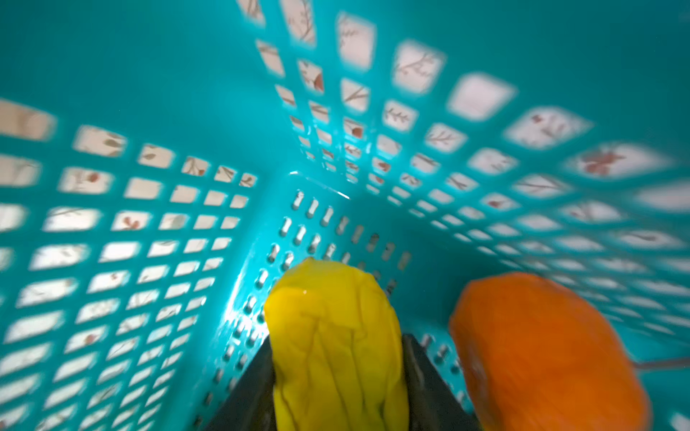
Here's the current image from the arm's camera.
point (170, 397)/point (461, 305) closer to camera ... Point (461, 305).
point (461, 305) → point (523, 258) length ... 29 mm.
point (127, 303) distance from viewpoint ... 89 mm.
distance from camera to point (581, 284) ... 81 mm.
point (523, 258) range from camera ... 88 mm.
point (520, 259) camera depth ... 89 mm.
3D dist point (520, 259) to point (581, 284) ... 18 mm.
